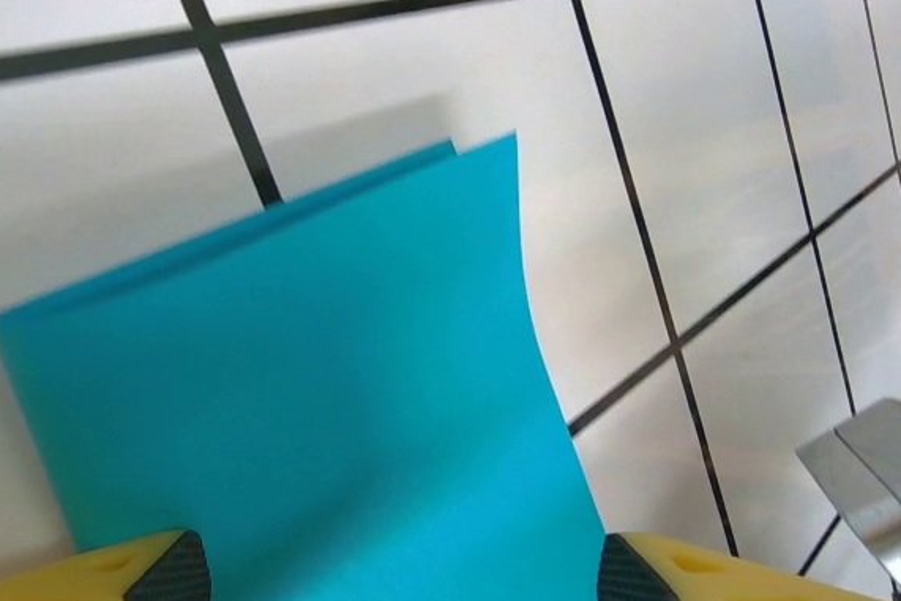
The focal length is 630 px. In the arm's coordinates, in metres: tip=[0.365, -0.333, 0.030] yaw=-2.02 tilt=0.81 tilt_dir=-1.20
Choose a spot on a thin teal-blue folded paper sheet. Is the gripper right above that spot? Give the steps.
Thin teal-blue folded paper sheet: at (317, 425)
Spot straight below the gripper: (334, 535)
Offset right in the picture: about -0.004 m
Offset up in the picture: about 0.019 m
Picture right, in the arm's axes = (cos(yaw), sin(yaw)) = (cos(-2.02), sin(-2.02)) = (-0.434, -0.901)
Picture up, in the arm's axes = (-sin(yaw), cos(yaw)) = (0.901, -0.434)
Move = offset right * picture right + offset up * picture up = -0.004 * (-0.434, -0.901) + 0.019 * (0.901, -0.434) = (0.019, -0.005) m
Goal = tip + move = (0.365, -0.333) + (0.019, -0.005) = (0.384, -0.338) m
Length of the move = sqrt(0.019^2 + (-0.005)^2) = 0.01965 m
Lined up (within 0.02 m)? 0.01965 < 0.02, so yes
